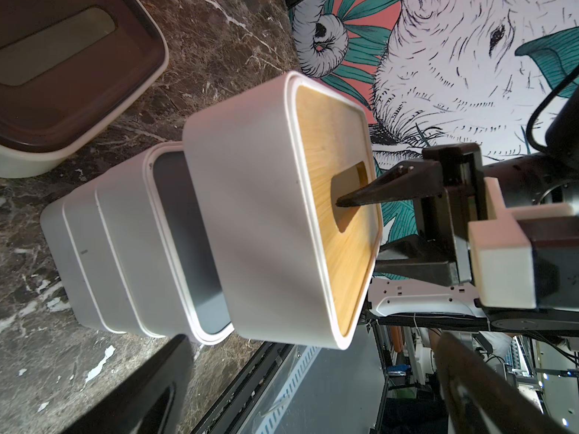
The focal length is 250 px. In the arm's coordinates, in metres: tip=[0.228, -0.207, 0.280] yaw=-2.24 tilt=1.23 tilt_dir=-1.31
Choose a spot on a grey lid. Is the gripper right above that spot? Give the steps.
Grey lid: at (188, 239)
Spot straight below the gripper: (56, 328)
Offset right in the image ~ -0.005 m, after correcting for the viewing angle (in raw pixels, the point is right of the landing spot)
Offset up in the image ~ 0.050 m
Image right, in the arm's axes = (cos(yaw), sin(yaw)) = (cos(-2.24), sin(-2.24)) = (-0.620, -0.784)
Image up, in the arm's axes = (-sin(yaw), cos(yaw)) = (0.784, -0.620)
Move = offset right * image right + offset up * image up = -0.005 * (-0.620, -0.784) + 0.050 * (0.784, -0.620) = (0.042, -0.027) m
New position = tip + move = (0.228, -0.207) + (0.042, -0.027) = (0.270, -0.234) m
Length of the move = sqrt(0.042**2 + (-0.027)**2) = 0.050 m
Lined up (within 0.02 m)? 0.050 >= 0.02, so no
